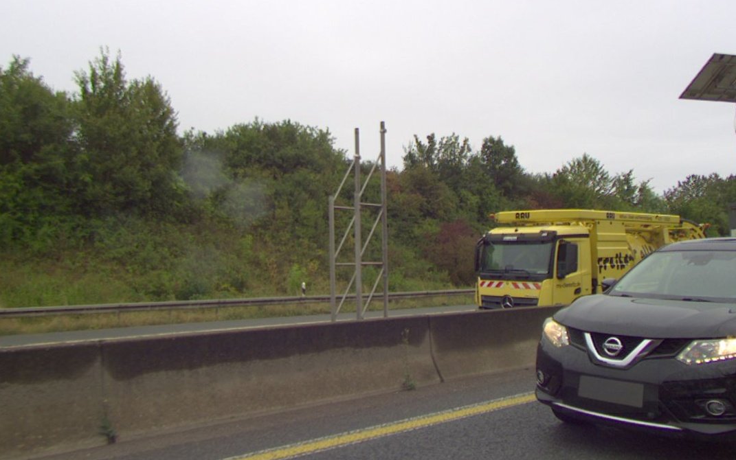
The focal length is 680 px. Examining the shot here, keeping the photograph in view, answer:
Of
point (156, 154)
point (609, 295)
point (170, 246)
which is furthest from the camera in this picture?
point (156, 154)

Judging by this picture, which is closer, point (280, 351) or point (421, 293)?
point (280, 351)

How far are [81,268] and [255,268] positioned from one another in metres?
8.75

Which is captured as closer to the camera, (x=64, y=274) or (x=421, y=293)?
(x=64, y=274)

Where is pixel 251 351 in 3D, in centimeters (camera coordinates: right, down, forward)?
(-111, 112, 641)

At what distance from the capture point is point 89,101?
3296cm

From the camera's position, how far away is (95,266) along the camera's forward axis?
95.8 feet

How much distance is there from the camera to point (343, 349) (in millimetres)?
7225

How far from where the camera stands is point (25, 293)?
24.7 m

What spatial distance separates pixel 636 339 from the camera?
5116 mm

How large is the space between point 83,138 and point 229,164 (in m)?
9.26

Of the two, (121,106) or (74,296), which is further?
(121,106)

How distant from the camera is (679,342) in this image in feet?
16.4

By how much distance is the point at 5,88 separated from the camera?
101ft

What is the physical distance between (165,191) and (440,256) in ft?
56.0

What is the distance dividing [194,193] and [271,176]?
4.88m

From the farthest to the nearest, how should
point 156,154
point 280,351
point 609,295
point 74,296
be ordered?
point 156,154, point 74,296, point 280,351, point 609,295

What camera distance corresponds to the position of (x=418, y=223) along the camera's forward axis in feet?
149

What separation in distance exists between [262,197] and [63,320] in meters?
18.6

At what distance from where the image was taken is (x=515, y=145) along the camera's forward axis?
5720 centimetres

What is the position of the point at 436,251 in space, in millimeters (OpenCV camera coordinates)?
(4215, 1329, 42849)

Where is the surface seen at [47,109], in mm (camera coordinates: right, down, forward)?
(-14481, -5246, 30438)

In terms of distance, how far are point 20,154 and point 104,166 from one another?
4.62m
